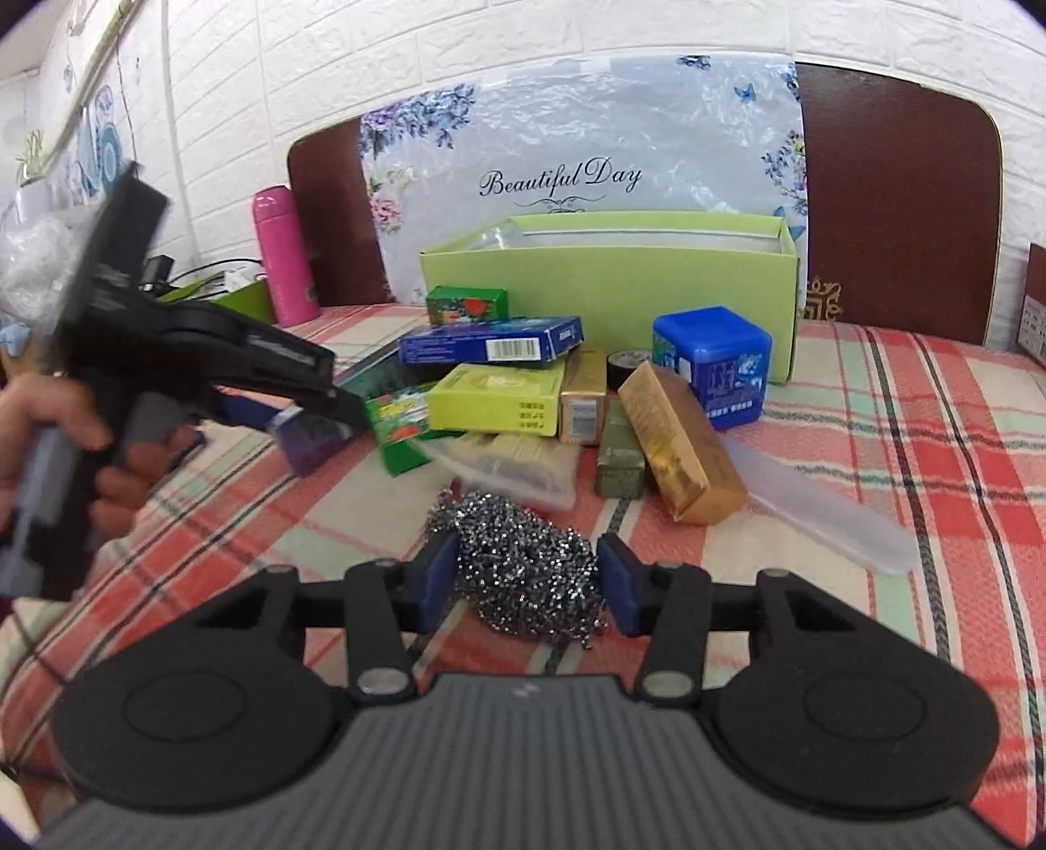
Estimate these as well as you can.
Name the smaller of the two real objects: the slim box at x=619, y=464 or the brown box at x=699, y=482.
slim box
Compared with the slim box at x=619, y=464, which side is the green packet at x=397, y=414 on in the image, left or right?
left
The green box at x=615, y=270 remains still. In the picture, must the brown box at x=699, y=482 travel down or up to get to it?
up
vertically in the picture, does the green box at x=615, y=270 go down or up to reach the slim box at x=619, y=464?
down
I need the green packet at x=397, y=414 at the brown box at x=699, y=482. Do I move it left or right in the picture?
right
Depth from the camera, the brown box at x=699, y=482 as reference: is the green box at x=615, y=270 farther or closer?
farther
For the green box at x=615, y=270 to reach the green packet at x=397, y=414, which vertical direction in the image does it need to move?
down
